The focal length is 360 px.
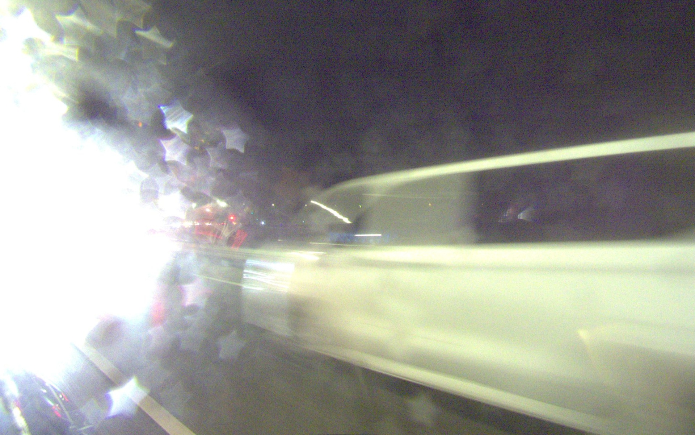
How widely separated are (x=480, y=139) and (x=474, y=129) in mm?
93

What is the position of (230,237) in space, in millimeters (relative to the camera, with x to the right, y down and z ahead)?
(-5102, 931, 16553)

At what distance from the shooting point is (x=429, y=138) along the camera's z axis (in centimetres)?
285

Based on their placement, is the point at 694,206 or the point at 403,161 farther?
the point at 403,161

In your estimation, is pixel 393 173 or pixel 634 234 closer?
pixel 634 234

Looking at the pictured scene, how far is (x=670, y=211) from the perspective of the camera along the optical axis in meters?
1.75

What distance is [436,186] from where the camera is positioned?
2.81 metres

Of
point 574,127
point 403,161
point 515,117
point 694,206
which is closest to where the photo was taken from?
point 694,206

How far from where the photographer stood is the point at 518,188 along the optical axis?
277cm

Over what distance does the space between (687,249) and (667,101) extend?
2.50ft

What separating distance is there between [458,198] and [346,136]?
968 mm

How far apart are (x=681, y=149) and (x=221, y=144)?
9.07 feet

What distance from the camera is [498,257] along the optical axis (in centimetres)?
237

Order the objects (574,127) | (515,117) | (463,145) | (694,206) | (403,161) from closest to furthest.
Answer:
(694,206)
(574,127)
(515,117)
(463,145)
(403,161)

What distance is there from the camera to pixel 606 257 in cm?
200

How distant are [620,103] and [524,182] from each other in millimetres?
656

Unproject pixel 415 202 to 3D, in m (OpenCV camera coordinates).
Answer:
(0.59, -0.11, 2.92)

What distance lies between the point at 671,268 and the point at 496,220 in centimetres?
90

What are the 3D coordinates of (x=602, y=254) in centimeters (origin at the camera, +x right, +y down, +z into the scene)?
(146, 21, 202)

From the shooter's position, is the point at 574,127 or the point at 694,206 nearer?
the point at 694,206

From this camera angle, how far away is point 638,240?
1.93m

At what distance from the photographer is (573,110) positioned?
2.09 meters

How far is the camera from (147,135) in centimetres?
265
